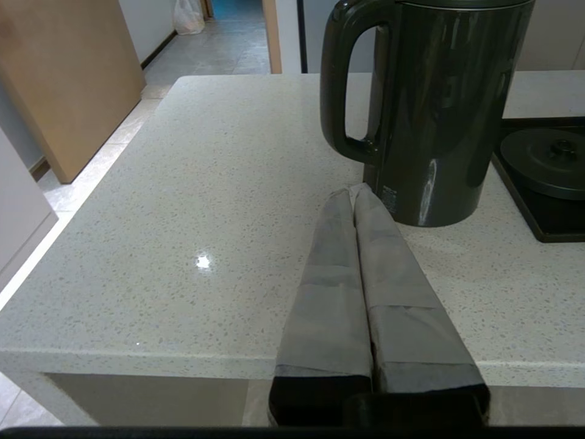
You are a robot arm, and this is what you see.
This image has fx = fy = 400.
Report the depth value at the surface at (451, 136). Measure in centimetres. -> approximately 37.0 centimetres
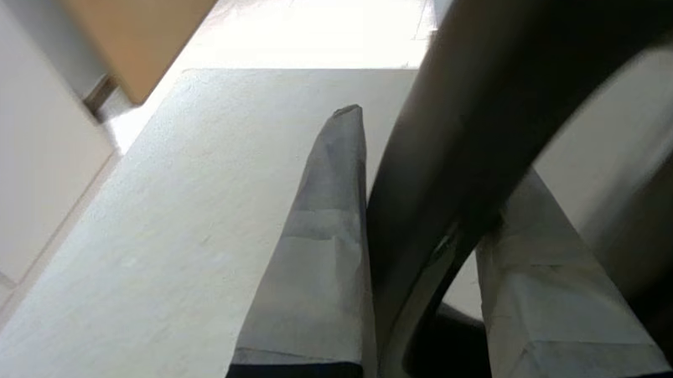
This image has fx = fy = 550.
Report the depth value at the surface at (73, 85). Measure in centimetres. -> approximately 217.6 centimetres
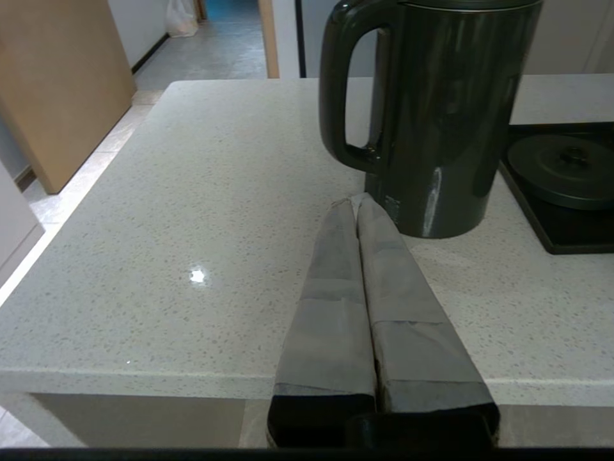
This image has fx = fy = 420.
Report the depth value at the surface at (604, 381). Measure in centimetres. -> approximately 31.6 centimetres
